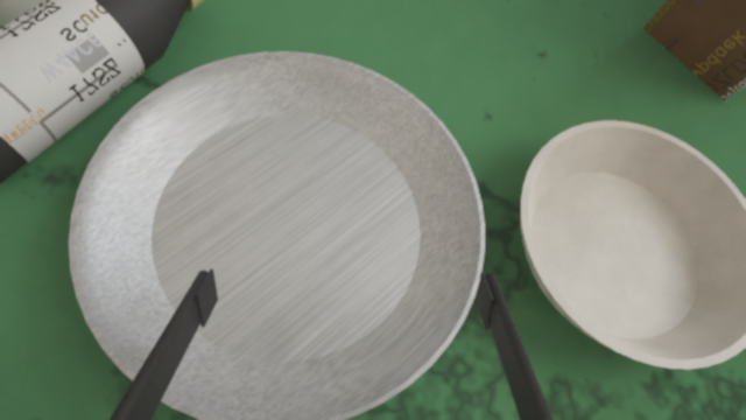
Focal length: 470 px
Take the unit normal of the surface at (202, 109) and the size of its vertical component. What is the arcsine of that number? 58°
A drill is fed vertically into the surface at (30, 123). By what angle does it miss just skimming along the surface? 18°
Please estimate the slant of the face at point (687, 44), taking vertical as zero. 0°
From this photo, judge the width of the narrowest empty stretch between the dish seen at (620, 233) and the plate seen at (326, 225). 1.7 cm
